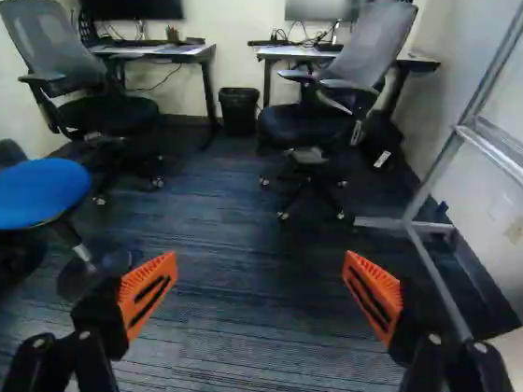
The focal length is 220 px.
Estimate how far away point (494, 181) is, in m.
1.007
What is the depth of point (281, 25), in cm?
177.2
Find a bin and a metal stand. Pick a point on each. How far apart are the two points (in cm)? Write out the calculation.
Bin: pixel (239, 110), depth ≈ 207.6 cm
Metal stand: pixel (433, 174), depth ≈ 100.8 cm
Gap in the image plane ≈ 121.5 cm
Depth gap = 207.6 - 100.8 = 106.8 cm
Distance = sqrt(gap in the image plane^2 + depth gap^2) = sqrt(121.5^2 + 106.8^2) = 161.8 cm
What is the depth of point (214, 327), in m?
0.920
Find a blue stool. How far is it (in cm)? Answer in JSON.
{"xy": [32, 194], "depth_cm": 68.9}
